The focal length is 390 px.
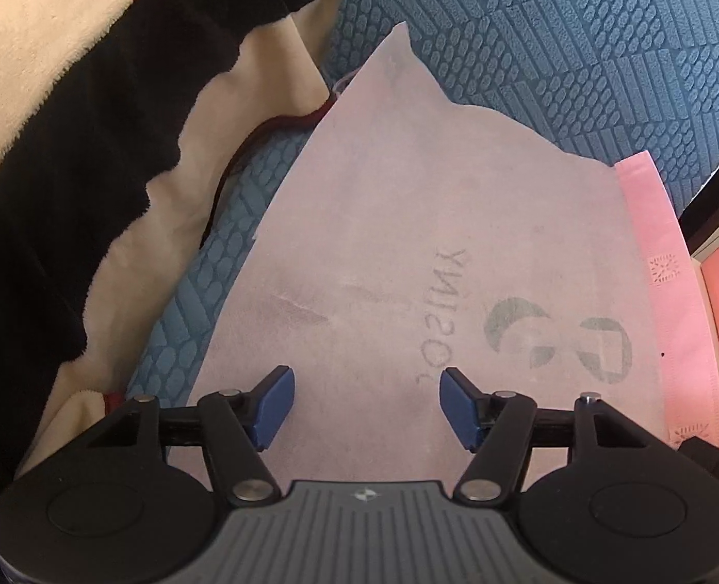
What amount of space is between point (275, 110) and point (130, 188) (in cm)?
12.9

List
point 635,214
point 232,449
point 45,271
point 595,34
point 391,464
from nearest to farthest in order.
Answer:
point 232,449 → point 45,271 → point 391,464 → point 595,34 → point 635,214

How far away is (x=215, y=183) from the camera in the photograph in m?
0.211

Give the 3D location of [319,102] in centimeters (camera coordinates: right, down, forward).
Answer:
(-2.8, -12.7, 23.6)

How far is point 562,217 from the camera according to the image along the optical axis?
23.9cm

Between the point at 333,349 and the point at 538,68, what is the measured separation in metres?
0.250

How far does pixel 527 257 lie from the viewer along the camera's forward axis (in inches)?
8.56

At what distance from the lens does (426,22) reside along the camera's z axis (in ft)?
0.744

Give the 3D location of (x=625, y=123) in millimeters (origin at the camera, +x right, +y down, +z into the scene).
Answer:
(216, -136, 233)

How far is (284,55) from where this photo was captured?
0.200 metres

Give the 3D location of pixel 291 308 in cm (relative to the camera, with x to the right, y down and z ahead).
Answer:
(-3.0, 0.7, 17.0)

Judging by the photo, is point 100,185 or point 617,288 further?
point 617,288

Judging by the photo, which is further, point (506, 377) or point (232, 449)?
point (506, 377)

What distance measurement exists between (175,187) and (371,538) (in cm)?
17.9

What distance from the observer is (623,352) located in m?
0.196

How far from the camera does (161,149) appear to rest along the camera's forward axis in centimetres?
15.0

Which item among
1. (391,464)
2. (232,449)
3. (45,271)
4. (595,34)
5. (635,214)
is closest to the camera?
(232,449)

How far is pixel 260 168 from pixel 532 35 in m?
0.217

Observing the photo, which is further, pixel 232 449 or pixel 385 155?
pixel 385 155

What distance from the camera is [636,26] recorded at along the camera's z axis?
0.560 ft

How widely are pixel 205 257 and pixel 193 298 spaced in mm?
25

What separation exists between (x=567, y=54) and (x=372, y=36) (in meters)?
0.149

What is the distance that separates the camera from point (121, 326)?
0.502ft
